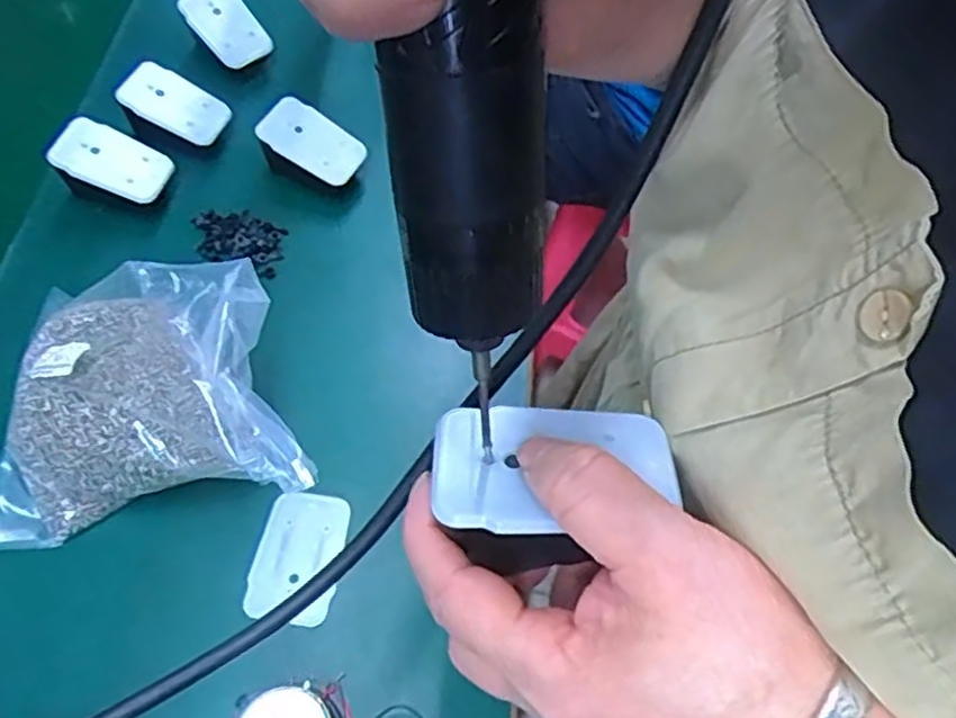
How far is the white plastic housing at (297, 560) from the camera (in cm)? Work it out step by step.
Opposite edges: (319, 494), (291, 624)
True span ≈ 7.2 cm
Span in the image = √((319 − 291)² + (624 − 494)²) = 133 px
Focal length ≈ 780 px
Depth = focal length × true span ÷ span in the image = 780 × 7.2 ÷ 133 = 42.2 cm
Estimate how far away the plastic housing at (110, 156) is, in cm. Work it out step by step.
Opposite edges: (57, 137), (164, 190)
True span ≈ 8.1 cm
Span in the image = √((164 − 57)² + (190 − 137)²) = 119 px
Depth = focal length × true span ÷ span in the image = 780 × 8.1 ÷ 119 = 53.1 cm
